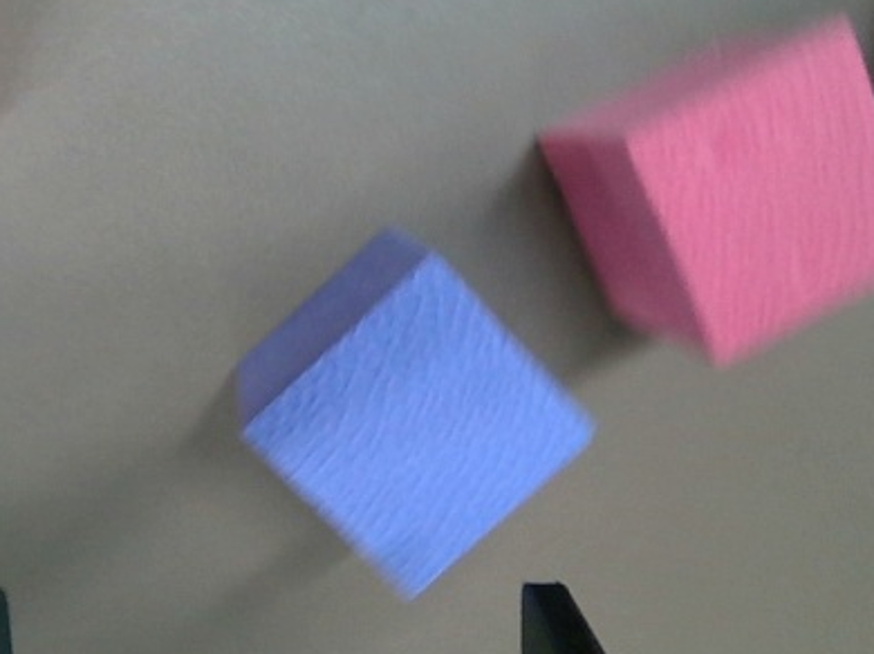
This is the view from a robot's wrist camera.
Question: Suppose I flip the picture like a mirror. Where does the red block at <745, 180> land relative to the purple block at <413, 410>: left or right?
Answer: left

Question: In a top-to-bottom list of what's in the photo, would the purple block at <413, 410> be placed after the red block at <745, 180>?
Answer: yes

Question: From the viewpoint of someone looking back toward the camera, is the purple block at <413, 410> left of the red block at <745, 180>?
Answer: no

